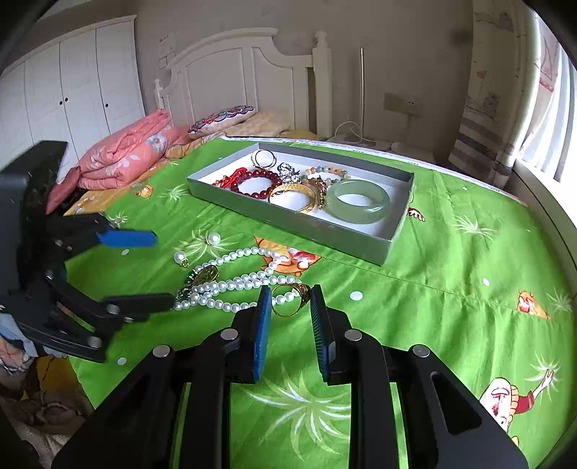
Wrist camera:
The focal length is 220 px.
camera depth of pixel column 290, row 204 (cm) ... 27.5
the grey tray at column 382, row 249 camera depth (cm) ... 17.8
the folded pink quilt at column 124, row 151 depth estimate (cm) ... 81.8
camera range to the white headboard at column 238, row 72 (cm) ... 101.9
which farther pixel column 305, row 127 or pixel column 373, row 296 ... pixel column 305, row 127
